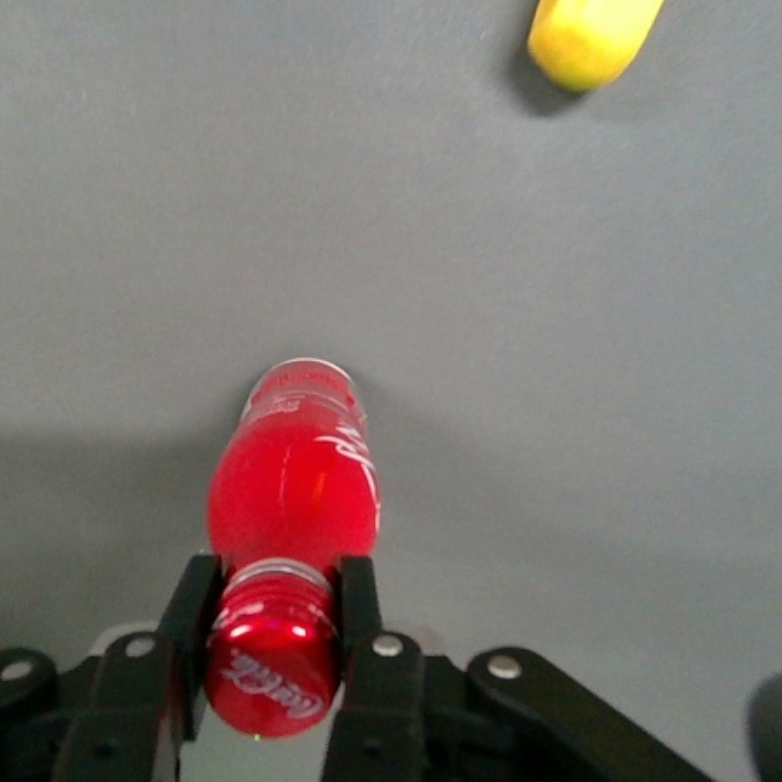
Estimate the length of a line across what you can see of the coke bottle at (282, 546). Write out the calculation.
Real size ~ 4.3 cm
Edges: (211, 545), (371, 548)
Size in pixels = sqrt((371 - 211)**2 + (548 - 545)**2) = 160 px
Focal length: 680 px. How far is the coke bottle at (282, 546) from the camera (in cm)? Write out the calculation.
Depth = focal length * real size / size in pixels = 680 * 4.3 / 160 = 18.3 cm
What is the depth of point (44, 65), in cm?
29.1
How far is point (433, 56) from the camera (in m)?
0.293
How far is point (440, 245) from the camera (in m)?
0.308
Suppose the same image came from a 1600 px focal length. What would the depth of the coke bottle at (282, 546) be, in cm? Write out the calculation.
Depth = focal length * real size / size in pixels = 1600 * 4.3 / 160 = 43.0 cm
